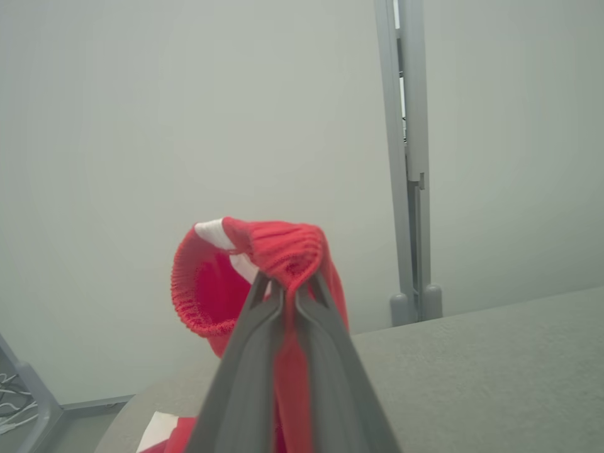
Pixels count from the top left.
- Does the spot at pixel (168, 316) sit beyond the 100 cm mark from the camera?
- no
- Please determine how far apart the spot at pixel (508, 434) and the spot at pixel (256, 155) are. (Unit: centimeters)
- Roughly 51.9 cm in a straight line.
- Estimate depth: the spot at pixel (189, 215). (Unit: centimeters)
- It's about 62.9 cm away.
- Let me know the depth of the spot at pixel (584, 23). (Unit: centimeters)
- It's roughly 51.5 cm from the lens.
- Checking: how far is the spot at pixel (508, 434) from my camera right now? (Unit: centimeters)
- 26.6 cm, roughly.
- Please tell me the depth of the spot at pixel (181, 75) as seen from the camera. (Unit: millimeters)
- Looks like 528 mm.
